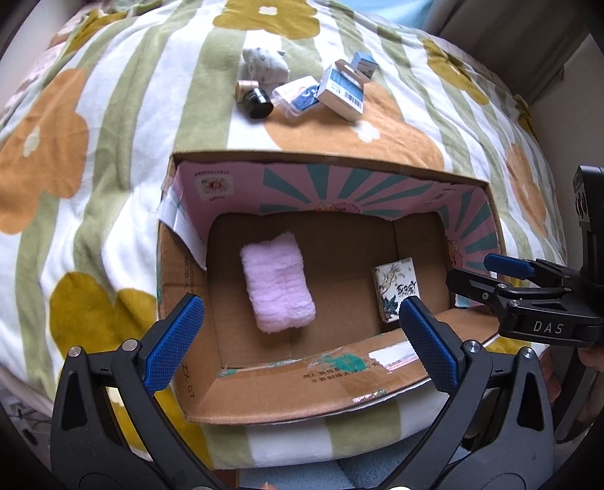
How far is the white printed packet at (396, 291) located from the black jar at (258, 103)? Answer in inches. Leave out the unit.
11.2
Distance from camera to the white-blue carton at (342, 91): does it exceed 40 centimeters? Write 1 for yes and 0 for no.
0
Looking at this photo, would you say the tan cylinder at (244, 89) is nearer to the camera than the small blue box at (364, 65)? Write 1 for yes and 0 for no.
1
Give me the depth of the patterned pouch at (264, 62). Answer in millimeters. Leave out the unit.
269
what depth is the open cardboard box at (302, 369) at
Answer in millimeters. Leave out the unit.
170
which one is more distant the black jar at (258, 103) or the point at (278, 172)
black jar at (258, 103)
